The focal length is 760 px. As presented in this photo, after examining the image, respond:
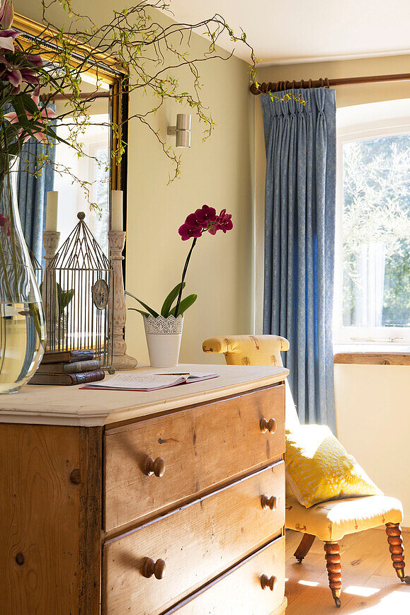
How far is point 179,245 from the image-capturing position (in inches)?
136

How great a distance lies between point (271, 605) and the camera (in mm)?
2487

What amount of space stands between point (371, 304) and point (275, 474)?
6.32 feet

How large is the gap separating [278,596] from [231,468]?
66 cm

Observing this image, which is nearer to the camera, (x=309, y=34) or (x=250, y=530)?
(x=250, y=530)

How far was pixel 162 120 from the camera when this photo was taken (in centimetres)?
330

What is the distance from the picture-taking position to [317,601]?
2.90 m

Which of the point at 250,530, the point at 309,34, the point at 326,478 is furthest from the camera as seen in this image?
the point at 309,34

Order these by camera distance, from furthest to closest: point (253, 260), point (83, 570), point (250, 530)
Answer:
point (253, 260) > point (250, 530) > point (83, 570)

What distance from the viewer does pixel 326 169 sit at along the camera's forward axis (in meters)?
4.02

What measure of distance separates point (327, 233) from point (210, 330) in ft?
2.73

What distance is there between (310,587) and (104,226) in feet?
5.40

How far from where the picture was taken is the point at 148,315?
2.58m

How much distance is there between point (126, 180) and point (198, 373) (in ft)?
3.25

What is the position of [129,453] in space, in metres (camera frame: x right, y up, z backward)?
(-0.16, -0.31, -1.64)

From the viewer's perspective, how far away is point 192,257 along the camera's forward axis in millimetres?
3569

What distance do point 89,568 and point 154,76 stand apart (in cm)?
224

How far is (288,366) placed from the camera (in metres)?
4.03

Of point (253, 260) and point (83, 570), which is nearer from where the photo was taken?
point (83, 570)

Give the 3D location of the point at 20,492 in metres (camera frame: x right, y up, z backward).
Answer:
(-0.38, -0.38, -1.56)

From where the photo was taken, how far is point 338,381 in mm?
4073

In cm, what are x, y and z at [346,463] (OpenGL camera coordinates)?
(57, -62, -306)

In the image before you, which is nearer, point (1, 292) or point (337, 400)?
point (1, 292)
